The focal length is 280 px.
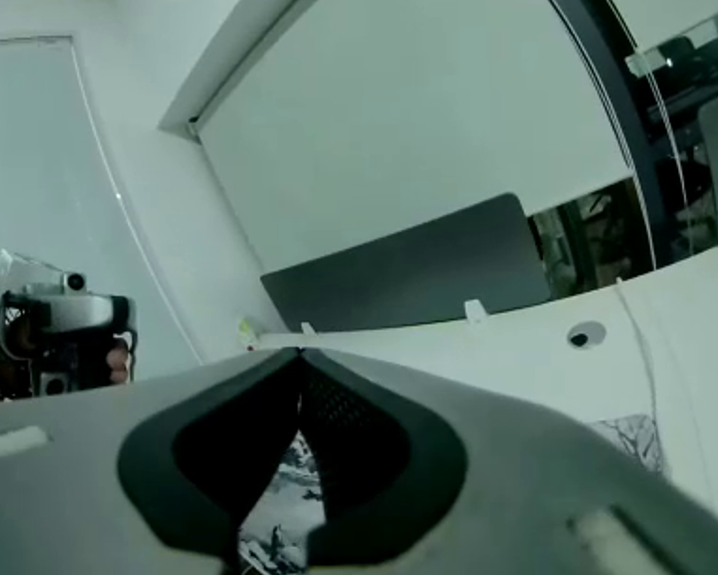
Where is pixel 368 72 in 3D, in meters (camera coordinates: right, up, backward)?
(0.046, 0.566, -0.627)

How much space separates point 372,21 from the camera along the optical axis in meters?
0.542

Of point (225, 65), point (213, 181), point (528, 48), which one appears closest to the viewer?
point (528, 48)

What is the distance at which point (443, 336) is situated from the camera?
0.682 metres

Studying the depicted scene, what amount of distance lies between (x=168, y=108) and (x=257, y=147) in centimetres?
42.5

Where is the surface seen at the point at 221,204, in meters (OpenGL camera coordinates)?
(-0.607, 0.351, -1.124)

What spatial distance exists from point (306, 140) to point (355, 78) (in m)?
0.258

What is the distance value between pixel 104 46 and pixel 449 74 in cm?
152.1

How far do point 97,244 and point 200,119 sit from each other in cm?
68.8

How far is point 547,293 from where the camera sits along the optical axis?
563mm

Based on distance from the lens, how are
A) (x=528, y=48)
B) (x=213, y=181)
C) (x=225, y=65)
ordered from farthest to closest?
(x=213, y=181) → (x=225, y=65) → (x=528, y=48)

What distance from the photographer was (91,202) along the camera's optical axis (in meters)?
0.740

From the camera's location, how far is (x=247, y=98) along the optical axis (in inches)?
32.21

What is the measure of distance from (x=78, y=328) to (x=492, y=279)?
26.01 inches

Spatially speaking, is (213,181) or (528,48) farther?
(213,181)

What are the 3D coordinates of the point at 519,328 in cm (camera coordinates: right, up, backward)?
(32.1, -9.3, -56.9)

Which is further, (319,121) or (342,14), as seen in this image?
(319,121)

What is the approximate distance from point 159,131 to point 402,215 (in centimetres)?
109.8

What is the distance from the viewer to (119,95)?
30.26 inches

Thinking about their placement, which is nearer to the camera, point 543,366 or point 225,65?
point 543,366

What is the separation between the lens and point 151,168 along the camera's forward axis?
0.900 meters

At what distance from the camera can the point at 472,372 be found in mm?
543

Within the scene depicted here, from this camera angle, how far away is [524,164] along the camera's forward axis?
609 mm
